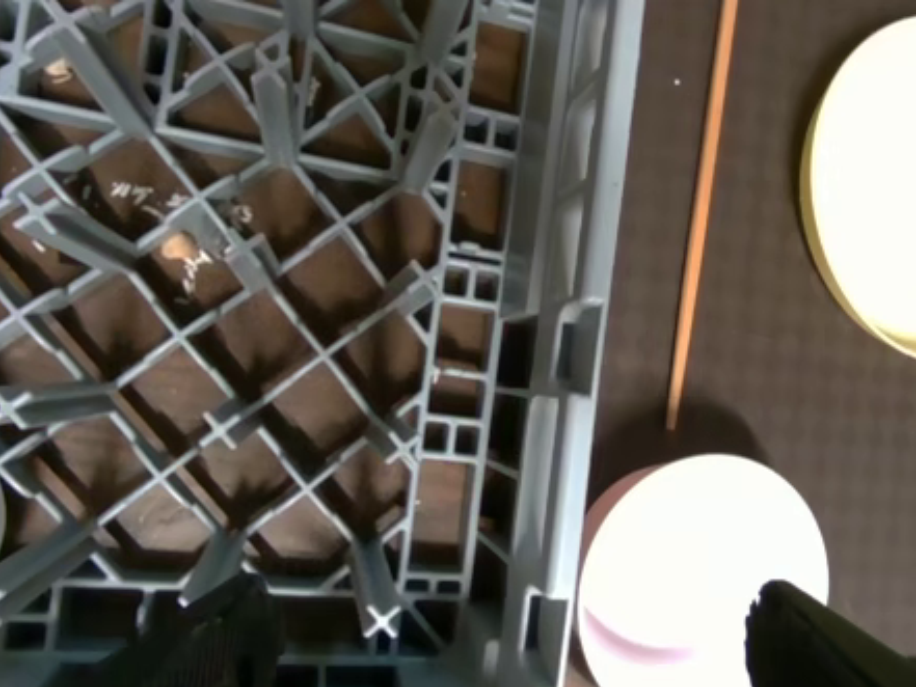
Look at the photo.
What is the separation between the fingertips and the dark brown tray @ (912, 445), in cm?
35.3 centimeters.

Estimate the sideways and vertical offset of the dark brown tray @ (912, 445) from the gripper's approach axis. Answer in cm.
22.0 centimeters right, then 12.6 centimeters down.

